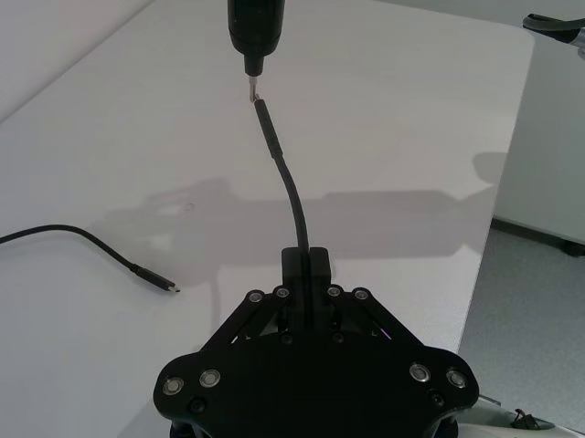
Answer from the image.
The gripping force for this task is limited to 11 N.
Estimate the camera's range to pixel x=70, y=397. Answer in inches. Round it. Just the number.
Answer: 9
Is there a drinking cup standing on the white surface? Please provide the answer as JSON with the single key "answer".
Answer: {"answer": "no"}
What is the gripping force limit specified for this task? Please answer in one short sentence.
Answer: The gripping force limit is 11 N.
What distance separates the worktop @ x=384, y=137 from the camera, in inches? Round it. Just the number.
Answer: 14
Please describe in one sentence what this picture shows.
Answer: A black robotic gripper holds a dark cable upright over a white surface, with a black tool-like object near the cable's tip and another cable end lying to the left.
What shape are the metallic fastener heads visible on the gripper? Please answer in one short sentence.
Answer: The fastener heads are round.
What's the camera's distance to pixel x=579, y=284, in inches? Round it. Just the number.
Answer: 46
